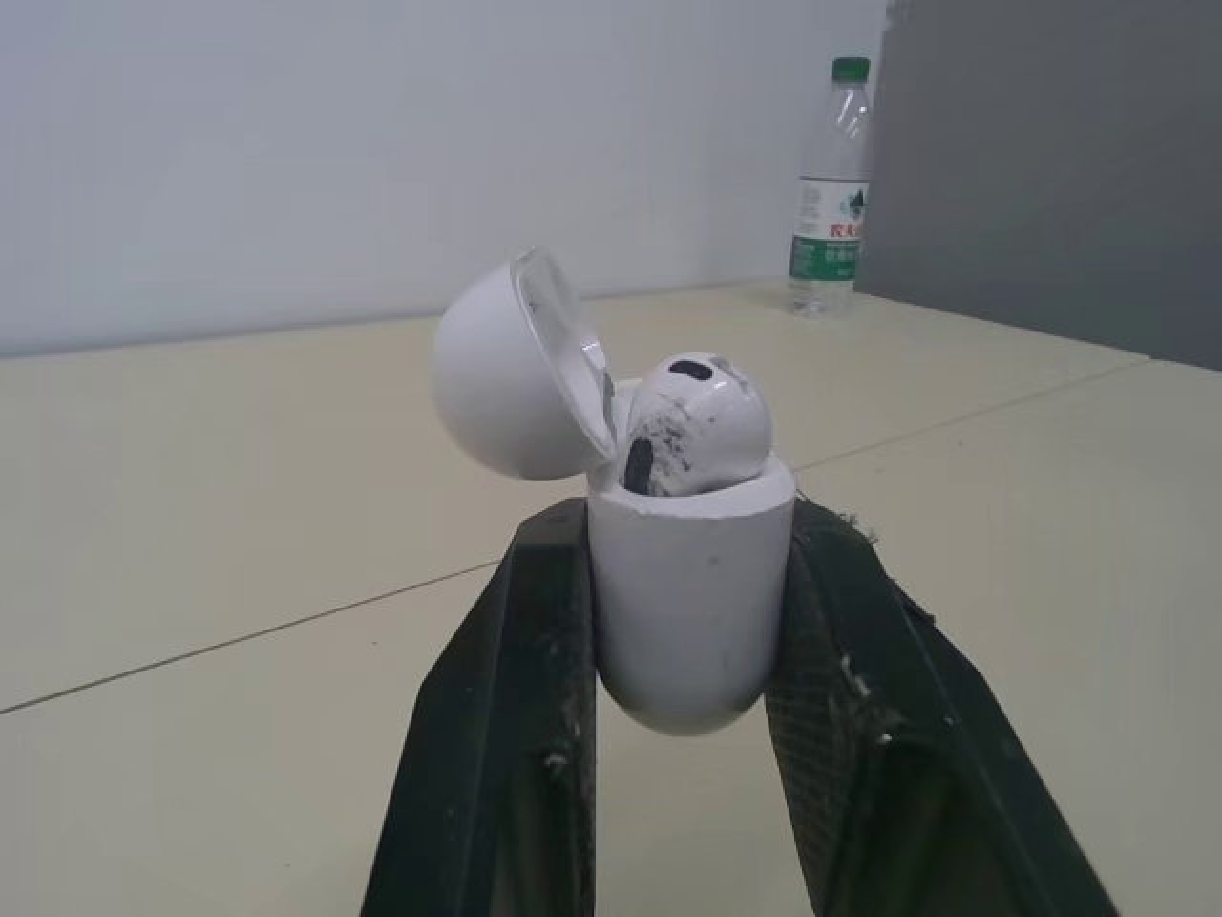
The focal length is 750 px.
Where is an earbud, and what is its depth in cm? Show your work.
Location: (697, 419)
Opposite edges: (629, 425), (770, 425)
Size in the image = 770 − 629 = 141 px
Physical size ≈ 1.4 cm
Distance = focal length × physical size ÷ size in the image = 750 × 1.4 ÷ 141 = 7.4 cm
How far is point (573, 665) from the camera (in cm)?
6.2
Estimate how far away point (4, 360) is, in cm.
47.4
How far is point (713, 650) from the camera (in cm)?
7.4
